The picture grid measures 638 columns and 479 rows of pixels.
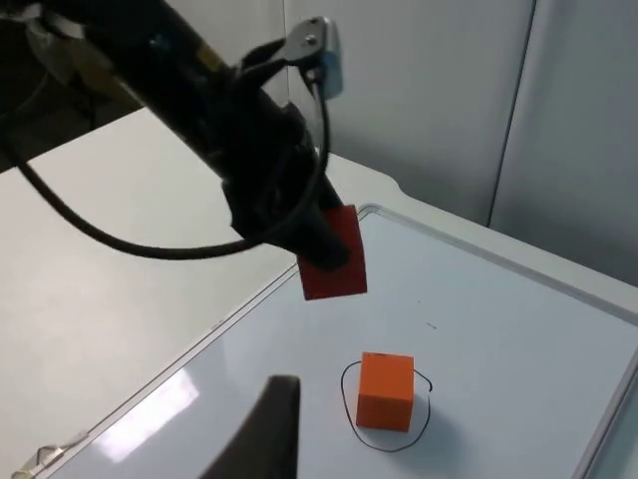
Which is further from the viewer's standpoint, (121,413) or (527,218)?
(527,218)

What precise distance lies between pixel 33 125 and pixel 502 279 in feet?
7.872

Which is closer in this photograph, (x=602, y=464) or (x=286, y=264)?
(x=602, y=464)

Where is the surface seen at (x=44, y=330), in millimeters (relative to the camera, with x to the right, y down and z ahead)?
(-304, 82, 681)

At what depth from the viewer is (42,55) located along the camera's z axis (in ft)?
6.259

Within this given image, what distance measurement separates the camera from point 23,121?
8.527 ft

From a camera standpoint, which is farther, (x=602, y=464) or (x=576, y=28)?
(x=576, y=28)

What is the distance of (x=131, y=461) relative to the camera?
0.553 metres

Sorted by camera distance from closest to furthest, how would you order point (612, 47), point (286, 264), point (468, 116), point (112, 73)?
point (112, 73) → point (612, 47) → point (286, 264) → point (468, 116)

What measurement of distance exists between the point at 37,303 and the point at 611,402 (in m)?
0.627

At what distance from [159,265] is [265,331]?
0.602 feet

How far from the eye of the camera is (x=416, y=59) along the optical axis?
82.6 centimetres

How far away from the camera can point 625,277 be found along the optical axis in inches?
31.13

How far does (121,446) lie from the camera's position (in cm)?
56.5

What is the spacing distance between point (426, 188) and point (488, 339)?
0.341m

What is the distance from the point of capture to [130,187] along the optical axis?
0.896m

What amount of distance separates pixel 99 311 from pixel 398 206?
41.5cm

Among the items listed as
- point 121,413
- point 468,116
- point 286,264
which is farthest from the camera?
point 468,116

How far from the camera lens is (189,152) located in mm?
969

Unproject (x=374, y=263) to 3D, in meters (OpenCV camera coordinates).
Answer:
(0.070, 0.009, 0.751)

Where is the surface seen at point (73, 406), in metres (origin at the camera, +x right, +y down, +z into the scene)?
(-0.240, 0.147, 0.602)

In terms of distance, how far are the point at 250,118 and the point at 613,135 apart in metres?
0.508

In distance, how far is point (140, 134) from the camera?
1017 mm
